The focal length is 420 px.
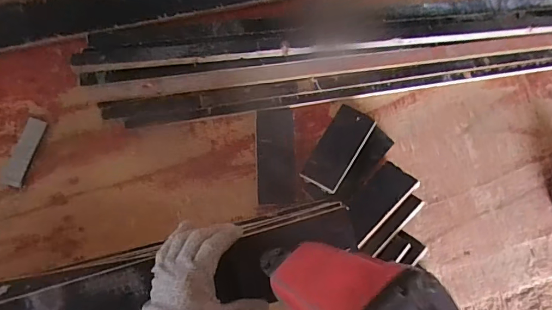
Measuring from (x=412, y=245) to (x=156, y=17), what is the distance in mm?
523

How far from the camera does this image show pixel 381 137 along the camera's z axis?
2.199 ft

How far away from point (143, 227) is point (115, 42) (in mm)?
278

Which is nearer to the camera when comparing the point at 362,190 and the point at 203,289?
the point at 203,289

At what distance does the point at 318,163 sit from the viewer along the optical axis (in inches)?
25.59

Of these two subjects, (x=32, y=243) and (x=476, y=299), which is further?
(x=476, y=299)

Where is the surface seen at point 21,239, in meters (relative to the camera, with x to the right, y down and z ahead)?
(-0.366, 0.122, 0.602)

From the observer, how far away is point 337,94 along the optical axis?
678 millimetres

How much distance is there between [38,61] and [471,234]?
0.732m

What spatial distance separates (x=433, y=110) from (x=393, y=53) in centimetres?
11.9

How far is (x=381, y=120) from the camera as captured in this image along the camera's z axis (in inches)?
27.22

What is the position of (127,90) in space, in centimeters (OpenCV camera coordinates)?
(-22.2, -9.7, 62.7)

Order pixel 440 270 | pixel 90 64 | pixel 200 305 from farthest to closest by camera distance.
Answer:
pixel 440 270
pixel 90 64
pixel 200 305

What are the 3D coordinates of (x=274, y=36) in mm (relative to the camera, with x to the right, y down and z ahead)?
(-3, -187, 656)

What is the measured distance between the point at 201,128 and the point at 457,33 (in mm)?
453

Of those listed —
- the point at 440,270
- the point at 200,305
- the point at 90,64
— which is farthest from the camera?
the point at 440,270

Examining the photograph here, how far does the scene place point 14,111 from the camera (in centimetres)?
62.1

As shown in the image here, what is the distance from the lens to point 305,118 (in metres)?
0.664

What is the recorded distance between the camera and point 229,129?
0.663 metres

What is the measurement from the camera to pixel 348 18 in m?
0.677

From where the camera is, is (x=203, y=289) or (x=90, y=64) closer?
(x=203, y=289)

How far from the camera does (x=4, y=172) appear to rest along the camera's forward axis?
0.607 m

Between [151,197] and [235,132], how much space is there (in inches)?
6.38
